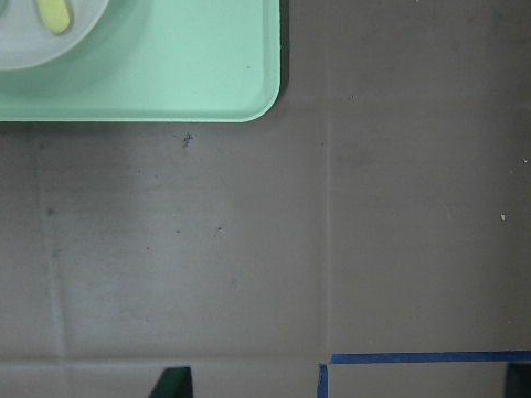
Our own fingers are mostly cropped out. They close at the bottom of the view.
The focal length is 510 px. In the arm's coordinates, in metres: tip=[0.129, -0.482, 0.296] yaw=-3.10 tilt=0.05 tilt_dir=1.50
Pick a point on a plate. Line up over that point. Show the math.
Plate: at (10, 43)
Where the gripper would land: (324, 211)
Gap right in the image ≈ -0.260 m
Gap up in the image ≈ 0.148 m
Image right, in the arm's axes = (cos(yaw), sin(yaw)) = (cos(-3.10), sin(-3.10)) = (-0.999, -0.042)
Image up, in the arm's axes = (-sin(yaw), cos(yaw)) = (0.042, -0.999)
Move = gap right × image right + gap up × image up = -0.260 × (-0.999, -0.042) + 0.148 × (0.042, -0.999) = (0.266, -0.137) m
Goal = tip + move = (0.129, -0.482) + (0.266, -0.137) = (0.395, -0.619) m
Distance to move = √(0.266² + (-0.137)²) = 0.299 m
Lined up already (within 0.02 m)? 0.299 ≥ 0.02, so no
